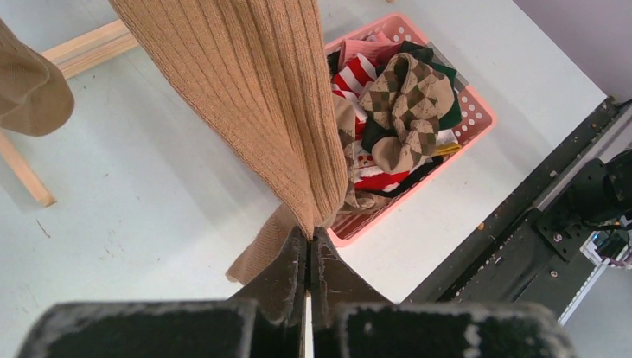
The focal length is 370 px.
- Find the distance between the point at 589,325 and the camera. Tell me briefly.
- Close to 20 inches.
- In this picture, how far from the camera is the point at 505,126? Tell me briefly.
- Approximately 24 inches.
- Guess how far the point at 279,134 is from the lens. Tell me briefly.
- 5 inches, roughly.
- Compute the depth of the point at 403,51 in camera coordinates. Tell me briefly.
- 18 inches or so.
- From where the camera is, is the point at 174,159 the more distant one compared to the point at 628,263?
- nope
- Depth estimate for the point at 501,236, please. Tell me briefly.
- The point at 501,236 sits about 21 inches away.
